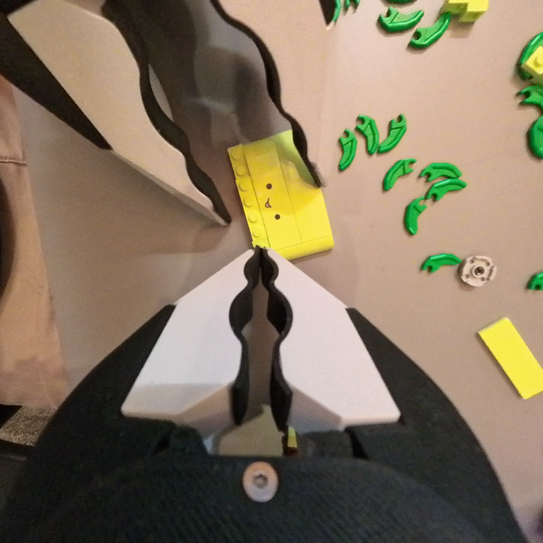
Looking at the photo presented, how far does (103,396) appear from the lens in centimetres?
6.6

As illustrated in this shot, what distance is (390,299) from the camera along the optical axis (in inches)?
6.61

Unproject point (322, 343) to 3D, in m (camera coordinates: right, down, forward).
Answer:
(0.014, 0.020, 0.082)

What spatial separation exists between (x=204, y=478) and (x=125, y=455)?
1.8cm

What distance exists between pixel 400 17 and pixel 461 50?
0.106ft

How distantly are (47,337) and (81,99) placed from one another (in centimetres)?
20.8

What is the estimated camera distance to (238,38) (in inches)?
5.78

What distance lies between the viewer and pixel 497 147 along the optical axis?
0.493 ft

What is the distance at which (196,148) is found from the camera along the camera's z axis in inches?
6.21

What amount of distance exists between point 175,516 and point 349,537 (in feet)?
0.087

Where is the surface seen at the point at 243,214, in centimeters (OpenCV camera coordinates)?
(-1.6, -3.1, 16.3)

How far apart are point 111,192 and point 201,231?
0.180 ft

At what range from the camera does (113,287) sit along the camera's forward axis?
6.91 inches

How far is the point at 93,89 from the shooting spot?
3.59 inches

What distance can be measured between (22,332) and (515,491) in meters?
0.363

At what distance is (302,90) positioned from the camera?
10.4 cm

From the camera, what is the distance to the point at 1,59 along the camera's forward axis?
0.081m

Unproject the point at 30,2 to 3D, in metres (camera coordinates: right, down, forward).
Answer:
(-0.062, -0.068, 0.075)
